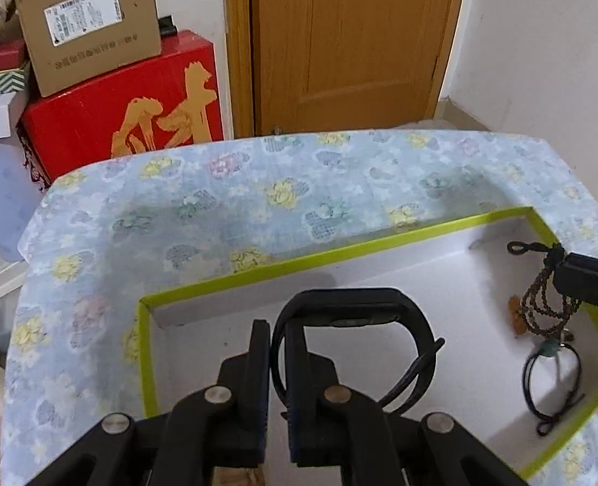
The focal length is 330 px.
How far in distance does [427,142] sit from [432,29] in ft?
3.306

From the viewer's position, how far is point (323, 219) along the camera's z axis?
234 millimetres

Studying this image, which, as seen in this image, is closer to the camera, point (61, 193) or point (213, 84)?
point (61, 193)

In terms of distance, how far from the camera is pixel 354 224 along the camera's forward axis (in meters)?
0.233

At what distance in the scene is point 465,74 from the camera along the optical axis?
115.9 centimetres

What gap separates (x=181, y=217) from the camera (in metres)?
0.230

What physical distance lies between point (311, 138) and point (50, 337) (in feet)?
0.878

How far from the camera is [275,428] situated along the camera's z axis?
146 mm

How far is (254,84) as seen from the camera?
0.826 m

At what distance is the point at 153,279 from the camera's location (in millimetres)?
196

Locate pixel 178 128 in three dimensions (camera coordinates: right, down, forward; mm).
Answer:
(-251, -243, 641)

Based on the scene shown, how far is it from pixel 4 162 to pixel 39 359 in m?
0.448

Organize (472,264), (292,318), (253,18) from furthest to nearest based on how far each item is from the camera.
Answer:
(253,18)
(472,264)
(292,318)

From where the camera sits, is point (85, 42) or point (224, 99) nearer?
point (85, 42)

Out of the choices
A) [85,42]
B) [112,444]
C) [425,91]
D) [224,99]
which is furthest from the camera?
[425,91]

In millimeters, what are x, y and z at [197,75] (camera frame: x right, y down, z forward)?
(-197, -333, 581)

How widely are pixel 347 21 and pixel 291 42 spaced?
193mm

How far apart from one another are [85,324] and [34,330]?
1.69 inches

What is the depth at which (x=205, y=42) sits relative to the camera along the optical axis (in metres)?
0.559

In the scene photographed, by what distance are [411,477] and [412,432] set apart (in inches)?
0.47

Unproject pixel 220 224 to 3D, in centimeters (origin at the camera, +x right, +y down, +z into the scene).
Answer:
(-5.4, -1.3, 22.8)

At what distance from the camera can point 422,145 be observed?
0.998ft

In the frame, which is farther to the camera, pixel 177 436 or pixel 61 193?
pixel 61 193
